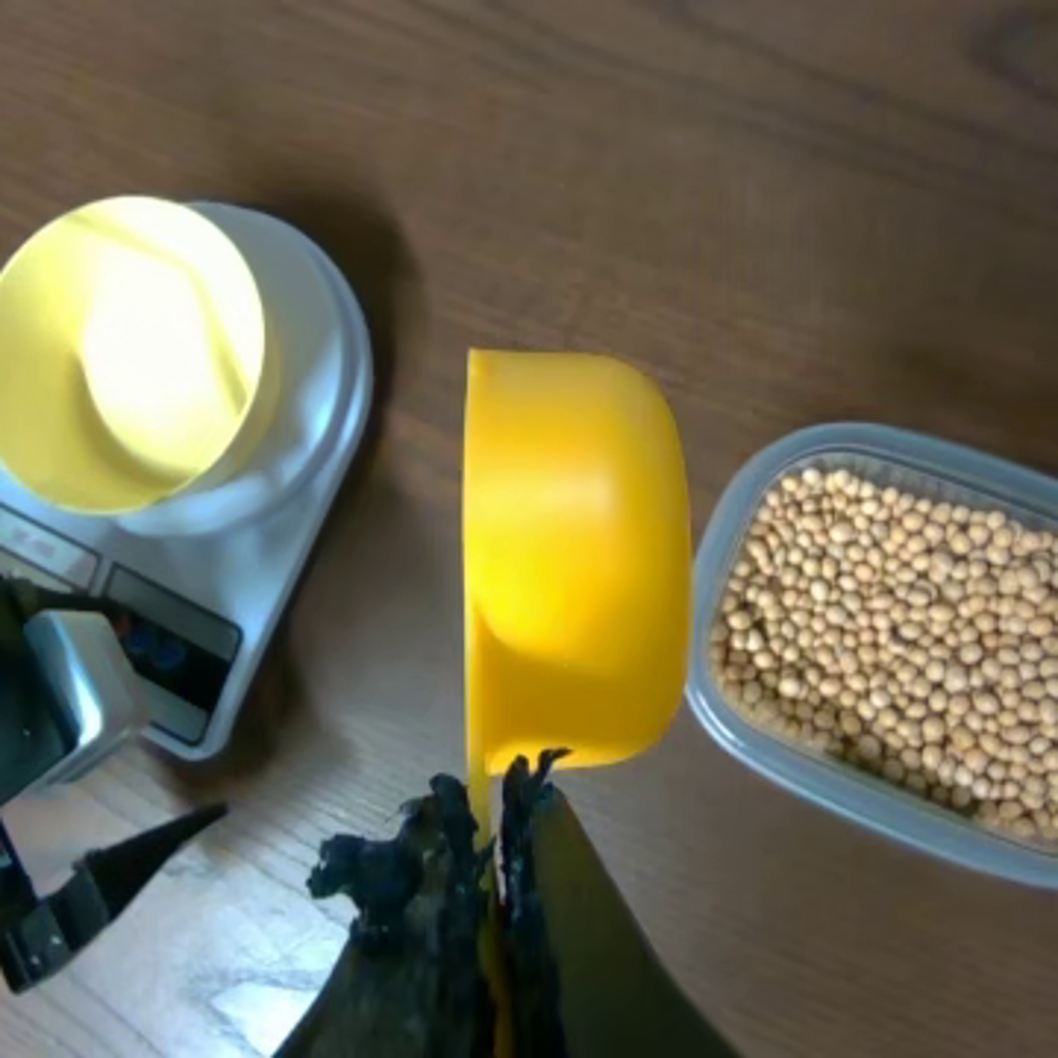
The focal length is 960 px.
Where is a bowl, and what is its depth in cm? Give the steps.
Position in the image: (930, 468)
Edge pixels: (896, 838), (1034, 472)
Size in the image = sqrt((1034 - 896)^2 + (838 - 472)^2) = 391 px
True size: about 12.2 cm
Distance = focal length * true size / size in the image = 960 * 12.2 / 391 = 30.0 cm
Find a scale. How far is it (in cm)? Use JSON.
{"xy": [198, 559], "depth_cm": 39.6}
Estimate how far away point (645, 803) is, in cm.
37.3
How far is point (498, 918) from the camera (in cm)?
7.3
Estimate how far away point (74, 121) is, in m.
0.461
